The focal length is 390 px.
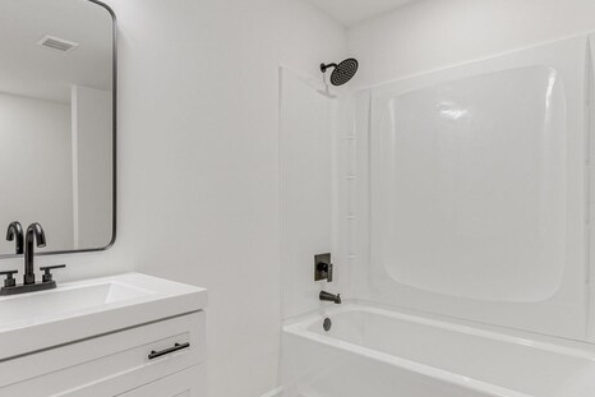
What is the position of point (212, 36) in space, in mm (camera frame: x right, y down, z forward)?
(-447, -843, 2010)

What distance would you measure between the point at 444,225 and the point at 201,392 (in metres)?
1.82

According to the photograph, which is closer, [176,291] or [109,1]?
[176,291]

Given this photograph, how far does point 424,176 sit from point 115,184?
189 centimetres

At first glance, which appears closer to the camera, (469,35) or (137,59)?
(137,59)

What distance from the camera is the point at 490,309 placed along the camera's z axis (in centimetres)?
233

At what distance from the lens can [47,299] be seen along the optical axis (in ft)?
4.06

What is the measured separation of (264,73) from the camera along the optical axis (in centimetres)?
233

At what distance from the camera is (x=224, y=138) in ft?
6.75

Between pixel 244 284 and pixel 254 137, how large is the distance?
85 cm

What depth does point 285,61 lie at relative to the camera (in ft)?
8.14

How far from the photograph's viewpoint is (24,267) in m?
1.26

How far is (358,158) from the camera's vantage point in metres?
2.91

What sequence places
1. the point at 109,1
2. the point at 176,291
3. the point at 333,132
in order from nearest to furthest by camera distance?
the point at 176,291 → the point at 109,1 → the point at 333,132

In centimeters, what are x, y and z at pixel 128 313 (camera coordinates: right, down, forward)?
(-49, 33, 107)

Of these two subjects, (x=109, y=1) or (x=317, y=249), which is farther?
(x=317, y=249)

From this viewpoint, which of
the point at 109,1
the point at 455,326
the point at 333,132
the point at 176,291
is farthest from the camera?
the point at 333,132

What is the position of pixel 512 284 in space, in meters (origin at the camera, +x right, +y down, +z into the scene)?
(1.20, 0.49, 2.27)

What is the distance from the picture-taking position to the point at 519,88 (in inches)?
89.8

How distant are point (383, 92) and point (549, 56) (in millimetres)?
952

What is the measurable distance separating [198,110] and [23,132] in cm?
79

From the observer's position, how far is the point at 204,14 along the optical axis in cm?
197

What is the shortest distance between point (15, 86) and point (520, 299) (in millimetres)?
2615
